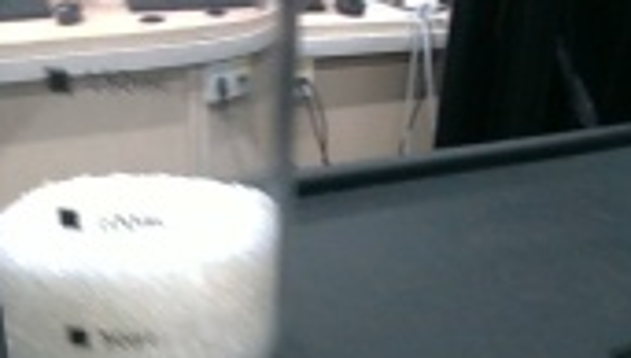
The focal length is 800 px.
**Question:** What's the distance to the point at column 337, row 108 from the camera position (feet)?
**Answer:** From the lens, the point at column 337, row 108 is about 6 feet away.

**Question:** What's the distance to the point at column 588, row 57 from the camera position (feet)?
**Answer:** From the lens, the point at column 588, row 57 is about 5 feet away.

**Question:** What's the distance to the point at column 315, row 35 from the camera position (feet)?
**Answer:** From the lens, the point at column 315, row 35 is about 6 feet away.

